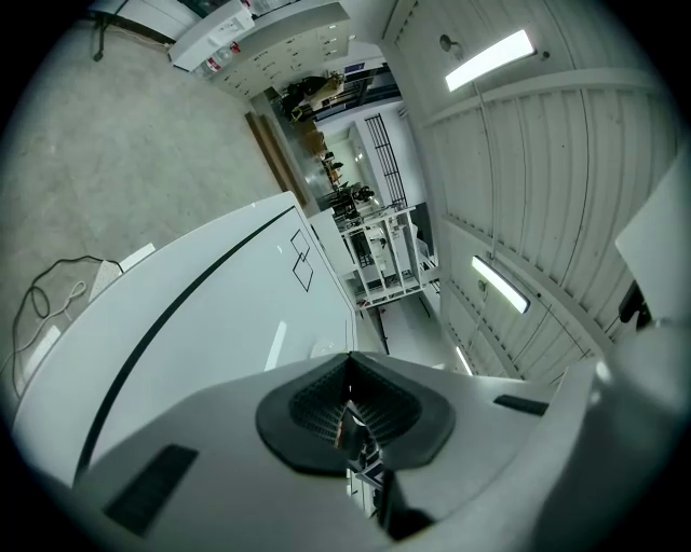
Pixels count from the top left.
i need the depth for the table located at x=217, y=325 The table located at x=217, y=325 sits about 13.3 centimeters away.
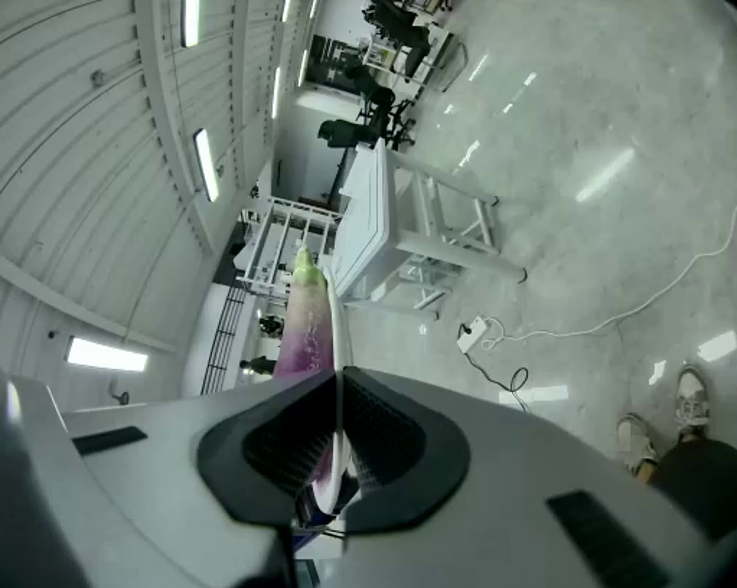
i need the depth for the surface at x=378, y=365 The surface at x=378, y=365 sits about 209.2 centimeters away.
